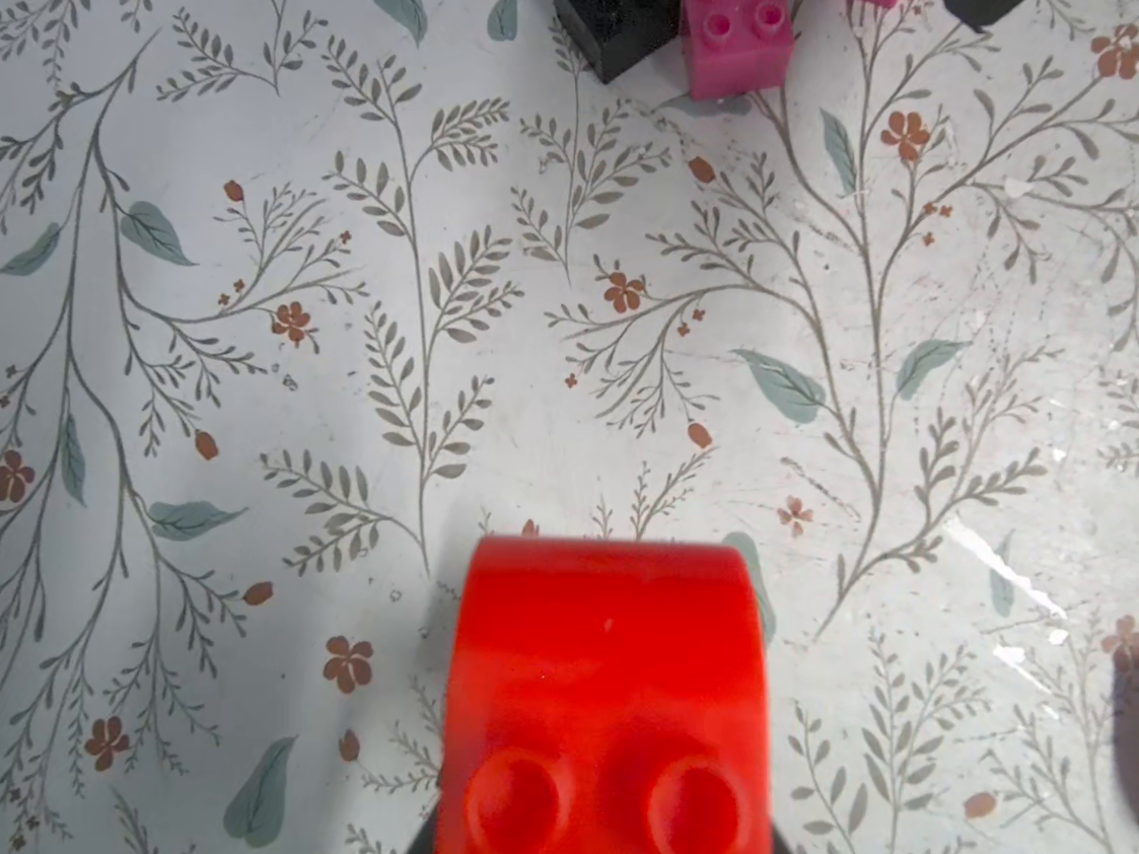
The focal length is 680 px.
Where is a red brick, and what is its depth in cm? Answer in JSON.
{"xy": [602, 772], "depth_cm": 6.7}
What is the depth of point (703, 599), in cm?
7.6
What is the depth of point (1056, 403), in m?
0.214
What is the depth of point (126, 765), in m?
0.218
